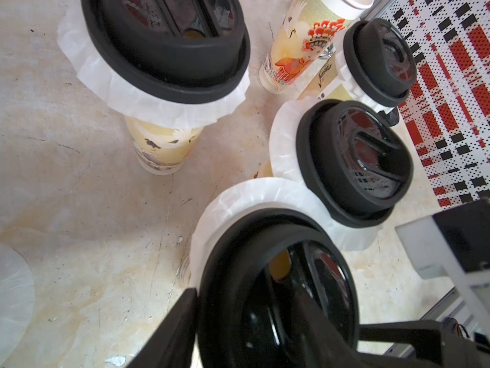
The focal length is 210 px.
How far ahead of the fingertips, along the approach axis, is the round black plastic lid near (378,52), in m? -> 0.148 m.
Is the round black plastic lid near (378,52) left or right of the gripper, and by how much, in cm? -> 11.9 cm to the right.
